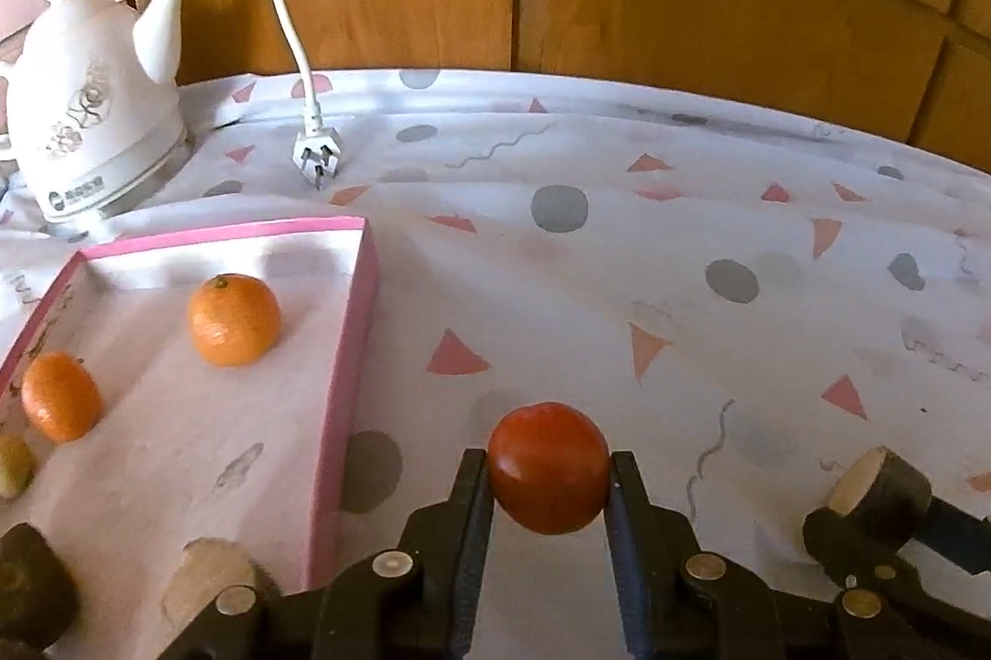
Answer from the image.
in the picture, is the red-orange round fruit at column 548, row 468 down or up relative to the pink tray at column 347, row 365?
down

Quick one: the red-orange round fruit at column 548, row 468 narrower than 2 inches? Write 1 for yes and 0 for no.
1

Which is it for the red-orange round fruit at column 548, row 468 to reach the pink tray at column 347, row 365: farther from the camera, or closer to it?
farther

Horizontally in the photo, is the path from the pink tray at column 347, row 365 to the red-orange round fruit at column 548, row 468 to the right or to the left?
right

